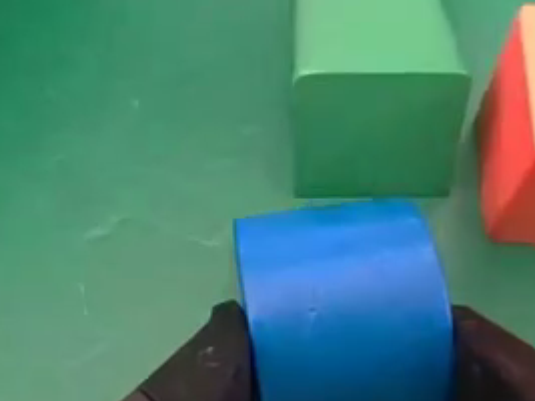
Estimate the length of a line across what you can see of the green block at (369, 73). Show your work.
Physical span ≈ 2.8 cm
Endpoints: (295, 73), (465, 73)
Span in pixels = 465 - 295 = 170 px
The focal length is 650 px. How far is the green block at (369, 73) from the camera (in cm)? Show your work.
Distance from the camera = focal length · physical span / span in pixels = 650 · 2.8 / 170 = 10.7 cm
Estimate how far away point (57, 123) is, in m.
0.140
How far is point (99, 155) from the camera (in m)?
0.137
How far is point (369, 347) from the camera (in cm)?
9.4
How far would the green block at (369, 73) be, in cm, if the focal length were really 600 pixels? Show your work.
Distance from the camera = focal length · physical span / span in pixels = 600 · 2.8 / 170 = 9.9 cm
